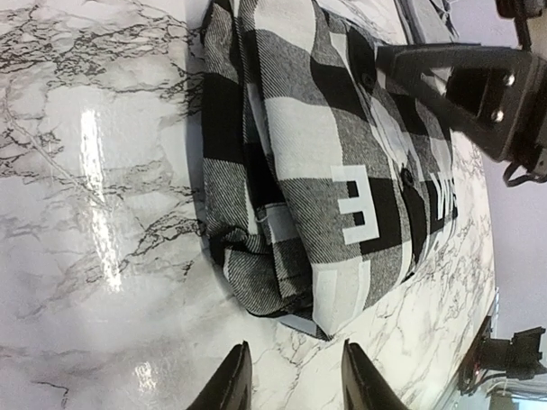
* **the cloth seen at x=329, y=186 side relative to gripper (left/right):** Right
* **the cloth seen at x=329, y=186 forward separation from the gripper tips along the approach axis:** 2 in
